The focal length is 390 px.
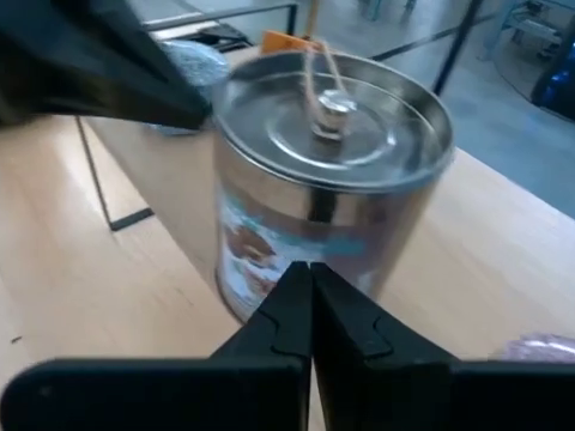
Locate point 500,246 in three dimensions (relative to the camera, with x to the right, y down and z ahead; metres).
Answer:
(0.114, 0.016, 0.211)

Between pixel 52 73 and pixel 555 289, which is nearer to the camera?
pixel 52 73

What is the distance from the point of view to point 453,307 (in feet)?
0.592

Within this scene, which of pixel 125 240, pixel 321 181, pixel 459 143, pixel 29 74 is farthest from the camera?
pixel 459 143

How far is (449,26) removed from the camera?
317.6 cm

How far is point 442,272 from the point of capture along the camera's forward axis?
0.635 feet

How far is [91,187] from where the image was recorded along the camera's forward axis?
404mm

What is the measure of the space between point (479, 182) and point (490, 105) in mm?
2471

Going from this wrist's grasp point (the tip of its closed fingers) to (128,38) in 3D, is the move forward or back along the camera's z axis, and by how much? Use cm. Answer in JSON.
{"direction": "forward", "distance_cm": 3.4}

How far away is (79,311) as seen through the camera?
30.9 centimetres

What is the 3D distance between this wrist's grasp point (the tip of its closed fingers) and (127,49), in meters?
0.111

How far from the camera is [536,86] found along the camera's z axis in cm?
245.8

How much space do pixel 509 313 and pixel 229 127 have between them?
0.155 m

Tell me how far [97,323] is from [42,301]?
5.3 centimetres

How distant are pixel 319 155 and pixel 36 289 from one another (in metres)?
0.309

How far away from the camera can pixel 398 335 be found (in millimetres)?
67

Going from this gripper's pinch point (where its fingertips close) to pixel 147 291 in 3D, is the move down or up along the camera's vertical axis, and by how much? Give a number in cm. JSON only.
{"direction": "down", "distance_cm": 4.7}

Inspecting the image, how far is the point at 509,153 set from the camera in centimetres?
204.1

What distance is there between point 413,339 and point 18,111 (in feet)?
0.555

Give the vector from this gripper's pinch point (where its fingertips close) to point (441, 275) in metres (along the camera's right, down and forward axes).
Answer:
(0.068, 0.012, 0.082)

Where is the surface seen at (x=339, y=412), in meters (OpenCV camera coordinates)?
(0.010, 0.038, 0.075)

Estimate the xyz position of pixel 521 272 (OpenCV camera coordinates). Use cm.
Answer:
(11.9, 2.9, 20.0)

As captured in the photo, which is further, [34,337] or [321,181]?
[34,337]

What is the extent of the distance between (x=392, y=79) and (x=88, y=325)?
0.289 meters

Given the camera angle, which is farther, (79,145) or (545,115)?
(545,115)

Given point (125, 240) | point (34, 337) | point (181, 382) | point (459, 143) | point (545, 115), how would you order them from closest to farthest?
1. point (181, 382)
2. point (34, 337)
3. point (125, 240)
4. point (459, 143)
5. point (545, 115)

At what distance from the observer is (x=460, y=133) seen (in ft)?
6.958
